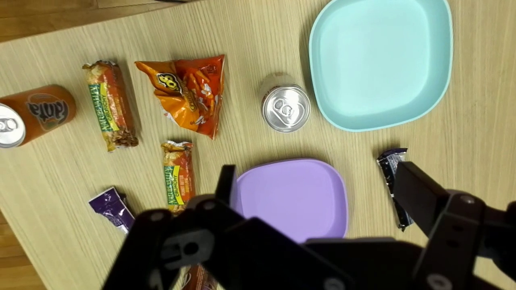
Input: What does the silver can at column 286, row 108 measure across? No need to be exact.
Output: 54 millimetres
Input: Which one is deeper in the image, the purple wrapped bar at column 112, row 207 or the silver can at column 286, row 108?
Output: the purple wrapped bar
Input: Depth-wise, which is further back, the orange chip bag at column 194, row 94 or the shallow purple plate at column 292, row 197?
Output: the shallow purple plate
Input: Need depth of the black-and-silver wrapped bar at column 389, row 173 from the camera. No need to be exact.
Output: 462 millimetres
